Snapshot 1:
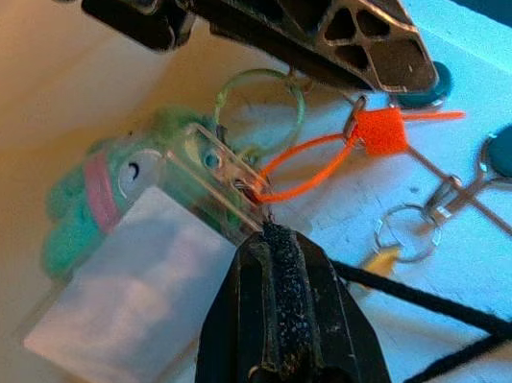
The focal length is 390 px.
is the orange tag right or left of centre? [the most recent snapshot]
right
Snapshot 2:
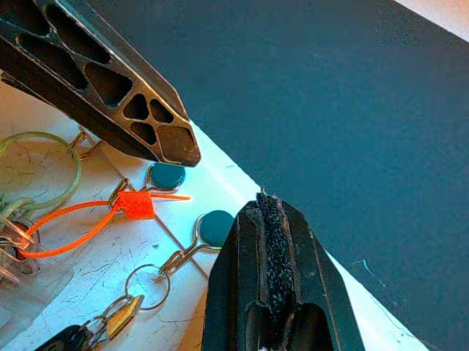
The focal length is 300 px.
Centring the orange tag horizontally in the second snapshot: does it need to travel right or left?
right
